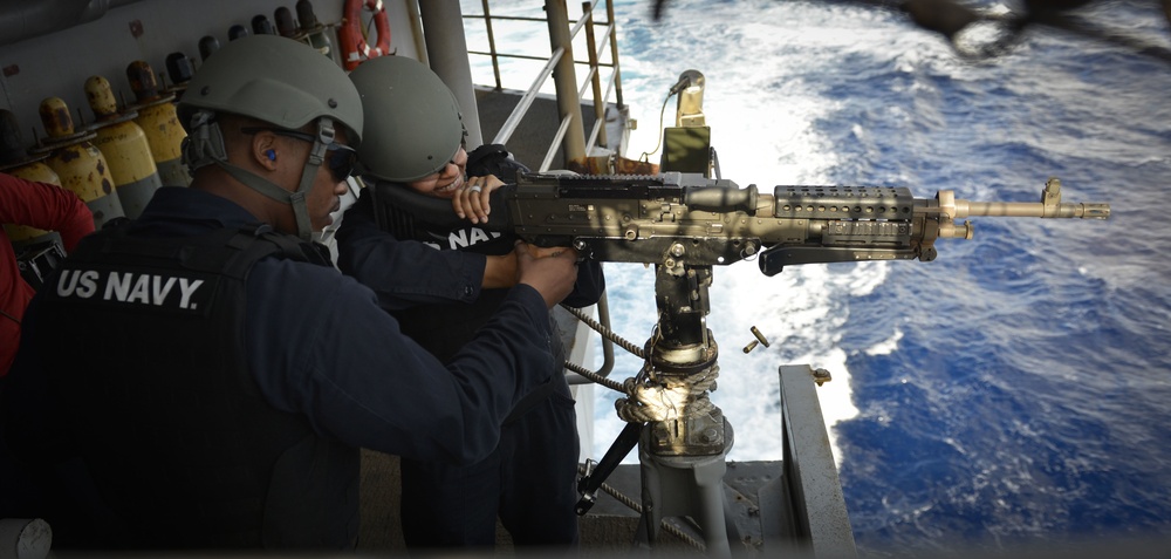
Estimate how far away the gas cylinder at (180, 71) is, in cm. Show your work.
Edges: (173, 52), (181, 95)
Physical size ≈ 20.1 cm
Size in the image = √((181 - 173)² + (95 - 52)²) = 44 px
Focal length ≈ 830 px
Distance = focal length × physical size / size in the image = 830 × 20.1 / 44 = 379.2 cm
